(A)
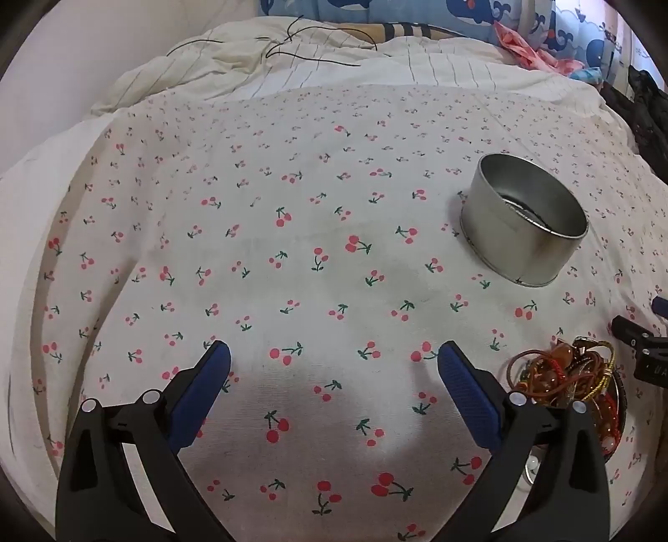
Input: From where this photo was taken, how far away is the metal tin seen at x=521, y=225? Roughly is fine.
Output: approximately 0.12 metres
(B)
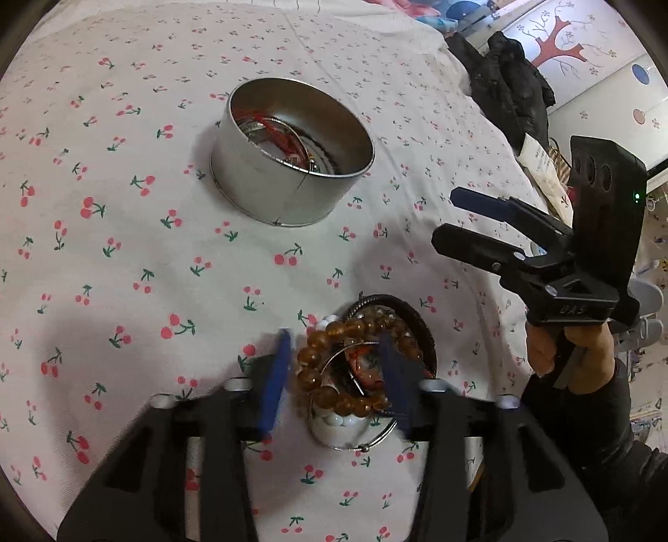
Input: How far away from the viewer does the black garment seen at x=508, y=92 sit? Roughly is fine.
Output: approximately 0.55 metres
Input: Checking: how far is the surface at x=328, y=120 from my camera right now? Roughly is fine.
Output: approximately 0.17 metres
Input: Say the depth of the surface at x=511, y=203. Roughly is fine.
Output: approximately 0.17 metres
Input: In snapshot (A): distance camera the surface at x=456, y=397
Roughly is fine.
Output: approximately 0.09 metres
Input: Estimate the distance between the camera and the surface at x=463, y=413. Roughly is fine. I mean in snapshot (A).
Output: approximately 0.08 metres
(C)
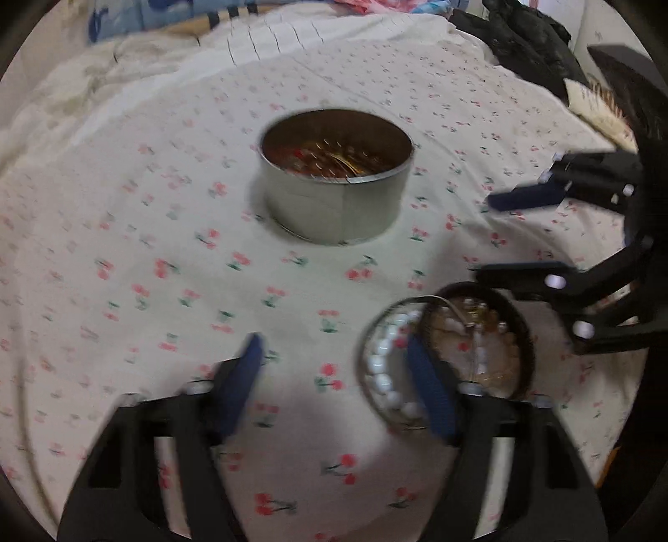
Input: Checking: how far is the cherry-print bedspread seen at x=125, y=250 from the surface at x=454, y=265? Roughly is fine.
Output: approximately 0.24 metres
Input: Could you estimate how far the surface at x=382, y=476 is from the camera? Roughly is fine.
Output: approximately 0.08 metres
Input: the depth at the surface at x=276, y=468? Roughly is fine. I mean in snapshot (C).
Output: approximately 0.09 metres
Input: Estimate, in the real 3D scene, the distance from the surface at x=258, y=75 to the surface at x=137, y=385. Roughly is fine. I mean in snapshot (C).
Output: approximately 0.41 metres
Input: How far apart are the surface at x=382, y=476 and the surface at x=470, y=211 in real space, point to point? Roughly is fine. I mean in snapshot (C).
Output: approximately 0.19 metres
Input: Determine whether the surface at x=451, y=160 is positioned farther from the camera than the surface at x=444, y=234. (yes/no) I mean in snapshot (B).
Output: yes
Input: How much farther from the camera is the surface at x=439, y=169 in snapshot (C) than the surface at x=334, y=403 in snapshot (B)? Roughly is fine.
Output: 0.08 metres
